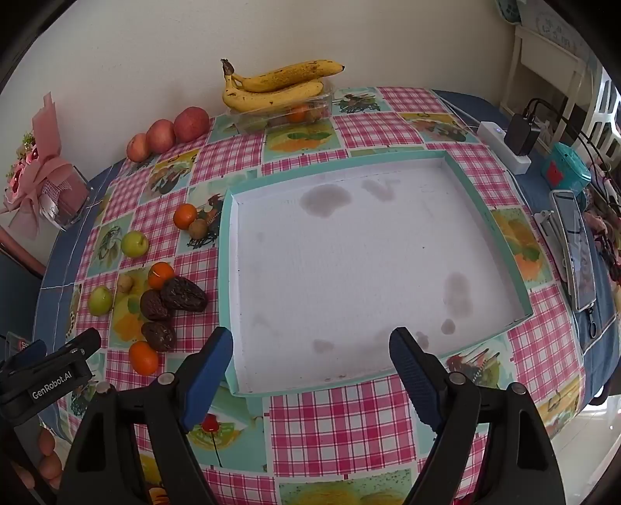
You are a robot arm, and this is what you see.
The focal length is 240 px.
The z-distance from the camera to the shallow teal-rimmed tray at 446,207 is 24.8 cm.
The z-distance from the camera to the table at 372,411 is 17.2 cm.
From the viewpoint of this photo, the spot at pixel 176,263 is 27.3 cm away.
The spot at pixel 302,240 sits 25.5 cm from the camera.
